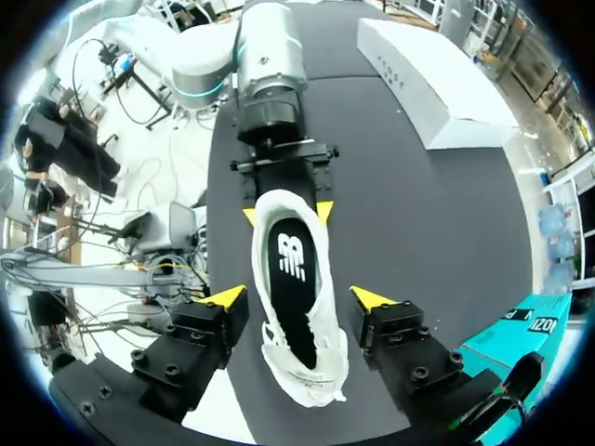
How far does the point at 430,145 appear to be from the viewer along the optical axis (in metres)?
0.280

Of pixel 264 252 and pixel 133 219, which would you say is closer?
pixel 264 252

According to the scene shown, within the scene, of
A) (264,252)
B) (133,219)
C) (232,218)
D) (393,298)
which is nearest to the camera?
(264,252)

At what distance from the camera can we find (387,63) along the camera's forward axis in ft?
0.962

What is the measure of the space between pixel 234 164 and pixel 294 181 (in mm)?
95

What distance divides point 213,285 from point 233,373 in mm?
161

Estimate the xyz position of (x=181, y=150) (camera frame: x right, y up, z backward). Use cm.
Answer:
(-92.6, 54.4, -128.9)

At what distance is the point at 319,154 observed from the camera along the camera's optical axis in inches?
9.04

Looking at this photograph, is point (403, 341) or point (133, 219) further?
point (133, 219)

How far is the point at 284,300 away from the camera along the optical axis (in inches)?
9.31

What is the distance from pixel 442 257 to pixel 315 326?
0.754ft

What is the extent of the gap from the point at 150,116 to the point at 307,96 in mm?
2219

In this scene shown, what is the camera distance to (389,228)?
0.271 metres

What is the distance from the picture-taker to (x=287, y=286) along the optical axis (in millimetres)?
237

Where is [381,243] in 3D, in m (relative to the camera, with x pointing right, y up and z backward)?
(0.120, -0.036, -0.268)

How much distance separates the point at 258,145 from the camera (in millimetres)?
211

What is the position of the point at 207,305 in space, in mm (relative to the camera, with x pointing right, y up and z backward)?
(-50, -47, -91)

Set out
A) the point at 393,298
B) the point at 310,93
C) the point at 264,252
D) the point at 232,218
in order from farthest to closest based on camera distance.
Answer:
the point at 310,93 > the point at 232,218 > the point at 393,298 > the point at 264,252

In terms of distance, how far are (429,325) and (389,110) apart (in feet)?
1.301

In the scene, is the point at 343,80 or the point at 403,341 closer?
the point at 403,341

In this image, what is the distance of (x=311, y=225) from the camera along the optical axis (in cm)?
20.8

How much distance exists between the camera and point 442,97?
0.200 metres

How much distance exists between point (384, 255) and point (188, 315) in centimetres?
25.7
